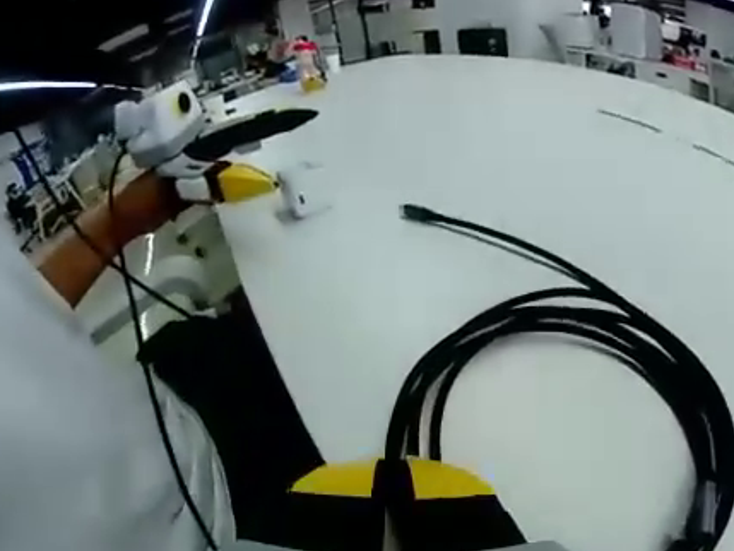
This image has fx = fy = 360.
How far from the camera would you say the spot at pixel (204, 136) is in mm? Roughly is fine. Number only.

326

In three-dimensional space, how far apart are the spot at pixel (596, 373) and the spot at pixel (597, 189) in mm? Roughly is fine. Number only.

200

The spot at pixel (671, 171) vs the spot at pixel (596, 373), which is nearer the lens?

spot at pixel (596, 373)

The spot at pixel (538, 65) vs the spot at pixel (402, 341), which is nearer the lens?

spot at pixel (402, 341)

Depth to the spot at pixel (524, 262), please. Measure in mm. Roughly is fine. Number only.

203

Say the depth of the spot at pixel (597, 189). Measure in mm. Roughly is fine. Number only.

260

